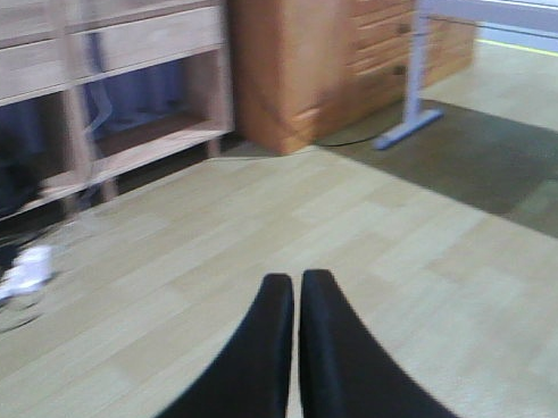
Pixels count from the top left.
Depth to the spot at (33, 328), please.

4.8 ft

Depth to the spot at (61, 148), please.

6.2 ft

Depth to the spot at (84, 317), please.

4.9 ft

Depth to the spot at (74, 118), please.

5.7 ft

Depth to the spot at (176, 115), please.

7.5 ft

Depth to the spot at (406, 319), please.

4.6 ft

